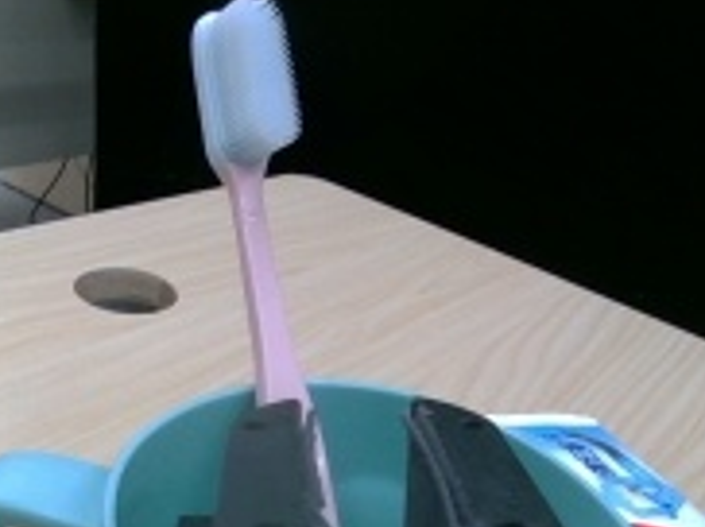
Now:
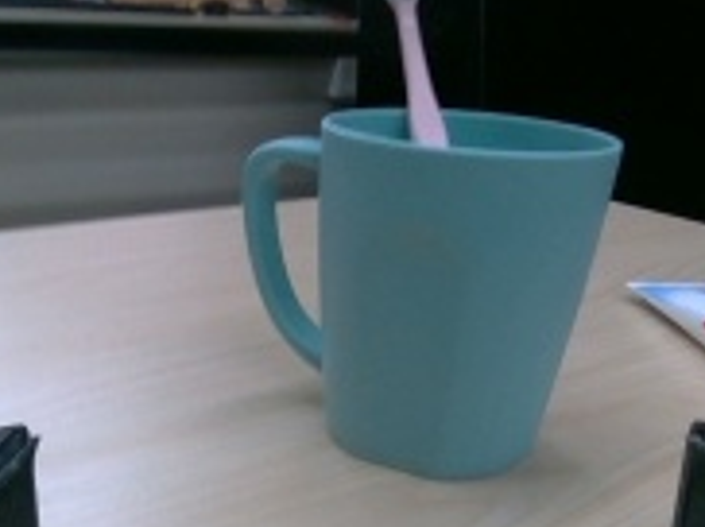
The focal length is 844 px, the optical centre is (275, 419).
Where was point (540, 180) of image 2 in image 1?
out of view
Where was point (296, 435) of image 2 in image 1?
out of view
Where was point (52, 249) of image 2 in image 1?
out of view
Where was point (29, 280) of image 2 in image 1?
out of view
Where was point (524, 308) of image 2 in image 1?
out of view
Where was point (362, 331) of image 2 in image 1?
out of view
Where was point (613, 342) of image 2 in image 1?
out of view
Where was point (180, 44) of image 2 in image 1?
out of view
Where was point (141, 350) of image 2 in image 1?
out of view
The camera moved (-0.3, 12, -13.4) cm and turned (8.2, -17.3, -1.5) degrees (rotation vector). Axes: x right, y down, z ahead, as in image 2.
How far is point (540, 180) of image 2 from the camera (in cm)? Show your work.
Same point in image 1: out of view, so can't triangulate
Depth ≈ 21.4 cm
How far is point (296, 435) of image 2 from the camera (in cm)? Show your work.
Same point in image 1: out of view, so can't triangulate
Depth ≈ 28.6 cm
